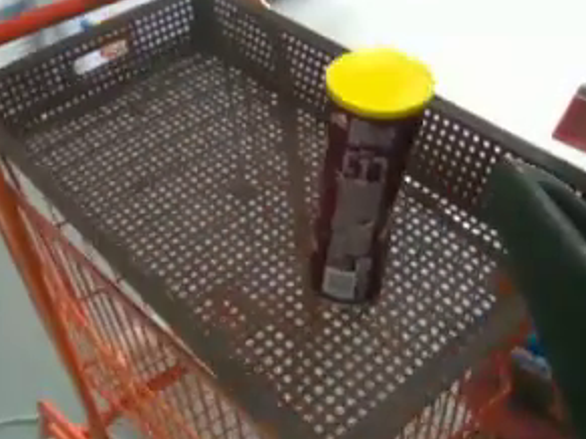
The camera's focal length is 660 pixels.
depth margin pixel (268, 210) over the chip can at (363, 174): 0.18 m
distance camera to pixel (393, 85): 0.45 m
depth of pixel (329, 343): 0.56 m
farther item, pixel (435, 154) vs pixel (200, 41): pixel (200, 41)
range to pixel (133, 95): 0.73 m
